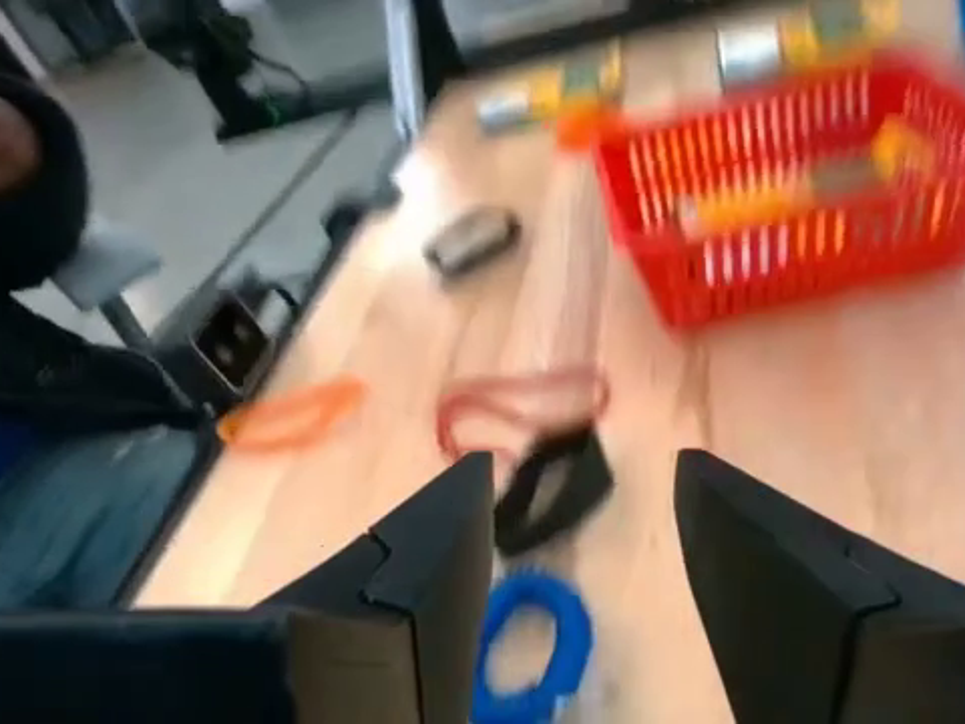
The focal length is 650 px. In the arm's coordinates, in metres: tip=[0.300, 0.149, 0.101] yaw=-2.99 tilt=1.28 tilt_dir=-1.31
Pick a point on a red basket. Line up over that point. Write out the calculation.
Red basket: at (899, 230)
Where the gripper would land: below the picture
Error right in the picture ≈ 0.116 m
Error up in the picture ≈ 0.152 m
Picture right, in the arm's axes = (cos(yaw), sin(yaw)) = (cos(-2.99), sin(-2.99)) = (-0.989, -0.151)
Picture up, in the arm's axes = (-sin(yaw), cos(yaw)) = (0.151, -0.989)
Move = error right * picture right + error up * picture up = 0.116 * (-0.989, -0.151) + 0.152 * (0.151, -0.989) = (-0.092, -0.168) m
Target = tip + move = (0.300, 0.149) + (-0.092, -0.168) = (0.208, -0.019) m
Length of the move = sqrt((-0.092)^2 + (-0.168)^2) = 0.192 m
Lined up before the move (within 0.02 m)? 0.192 >= 0.02, so no
